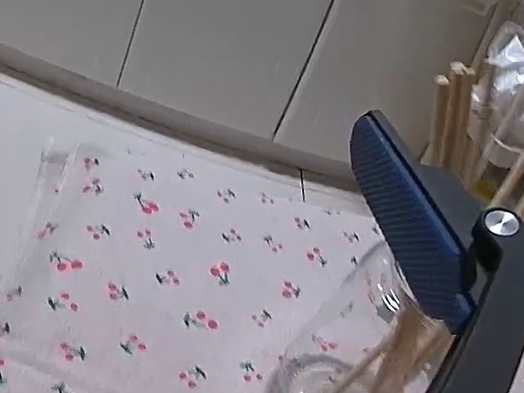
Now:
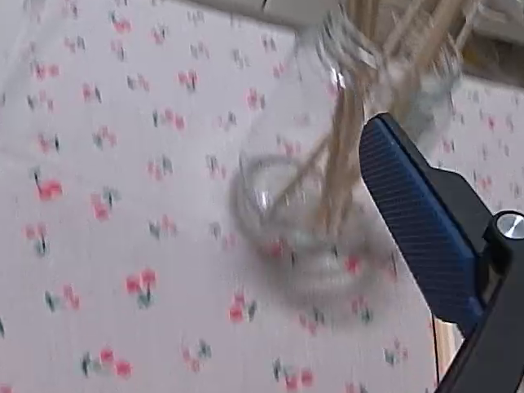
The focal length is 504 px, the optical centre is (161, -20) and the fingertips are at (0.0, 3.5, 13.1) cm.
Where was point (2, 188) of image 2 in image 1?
out of view
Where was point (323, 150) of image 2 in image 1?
[376, 360]
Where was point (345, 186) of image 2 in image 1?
out of view
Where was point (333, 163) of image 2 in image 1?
[381, 380]
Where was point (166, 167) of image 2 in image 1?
[199, 374]
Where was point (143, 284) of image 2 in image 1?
out of view
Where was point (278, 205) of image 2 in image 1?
out of view
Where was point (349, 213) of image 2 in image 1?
out of view
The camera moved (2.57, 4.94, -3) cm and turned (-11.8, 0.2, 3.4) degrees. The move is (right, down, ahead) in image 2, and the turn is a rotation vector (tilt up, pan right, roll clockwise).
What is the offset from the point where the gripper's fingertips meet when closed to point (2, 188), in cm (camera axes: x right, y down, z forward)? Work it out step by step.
Match in image 1: out of view, so can't triangulate
Depth ≈ 21.4 cm
Right of the camera ≈ -7.5 cm
Down from the camera ≈ 9.8 cm
From the fingertips = (right, down, depth) - fingertips = (-7.5, 9.8, 21.4) - (0.0, 3.5, 13.1) = (-7.5, 6.3, 8.3) cm
Between the fingers? no
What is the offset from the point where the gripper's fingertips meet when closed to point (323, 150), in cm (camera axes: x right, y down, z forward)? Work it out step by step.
Match in image 1: (376, 360)
Lens distortion: too large to triangulate
Depth ≈ 22.3 cm
Right of the camera ≈ 7.8 cm
Down from the camera ≈ 8.1 cm
From the fingertips = (right, down, depth) - fingertips = (7.8, 8.1, 22.3) - (0.0, 3.5, 13.1) = (7.8, 4.6, 9.2) cm
Between the fingers? no
